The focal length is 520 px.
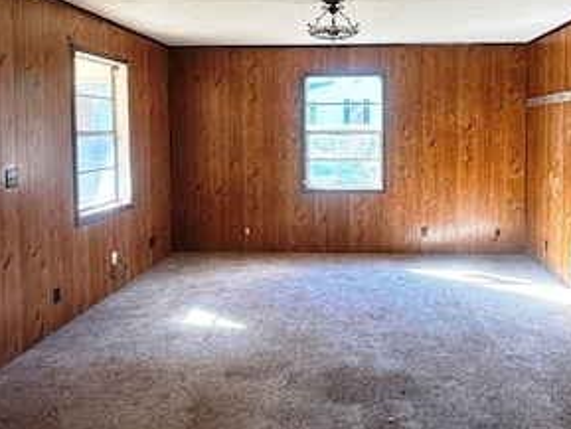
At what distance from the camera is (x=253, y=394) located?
3.06m

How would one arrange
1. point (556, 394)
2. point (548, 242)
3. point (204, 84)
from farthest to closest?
point (204, 84) > point (548, 242) > point (556, 394)

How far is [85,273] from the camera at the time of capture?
15.2 feet

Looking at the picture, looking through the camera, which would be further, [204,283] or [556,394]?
[204,283]

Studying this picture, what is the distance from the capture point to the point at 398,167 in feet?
19.7

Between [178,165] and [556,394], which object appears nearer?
[556,394]

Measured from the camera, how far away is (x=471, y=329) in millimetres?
3827

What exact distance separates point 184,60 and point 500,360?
4.77 meters

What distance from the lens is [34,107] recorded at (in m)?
3.80

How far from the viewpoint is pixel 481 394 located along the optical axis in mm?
2920

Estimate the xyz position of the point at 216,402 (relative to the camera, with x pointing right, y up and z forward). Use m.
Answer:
(-0.34, -0.98, 3.00)

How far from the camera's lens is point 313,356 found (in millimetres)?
3502

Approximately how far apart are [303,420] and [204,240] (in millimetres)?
4008

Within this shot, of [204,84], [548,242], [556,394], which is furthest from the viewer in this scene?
[204,84]

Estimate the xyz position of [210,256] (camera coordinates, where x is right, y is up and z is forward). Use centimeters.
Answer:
(-83, -44, 635)

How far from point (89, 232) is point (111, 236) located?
41cm

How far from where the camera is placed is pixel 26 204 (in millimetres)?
3787

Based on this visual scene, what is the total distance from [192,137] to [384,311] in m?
3.31

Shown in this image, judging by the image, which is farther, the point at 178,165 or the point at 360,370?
the point at 178,165

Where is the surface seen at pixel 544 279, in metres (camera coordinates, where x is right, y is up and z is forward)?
(2.56, -0.62, 4.97)

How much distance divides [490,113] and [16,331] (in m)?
4.97

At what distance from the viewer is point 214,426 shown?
2.78 metres

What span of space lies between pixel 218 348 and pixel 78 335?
3.62 feet
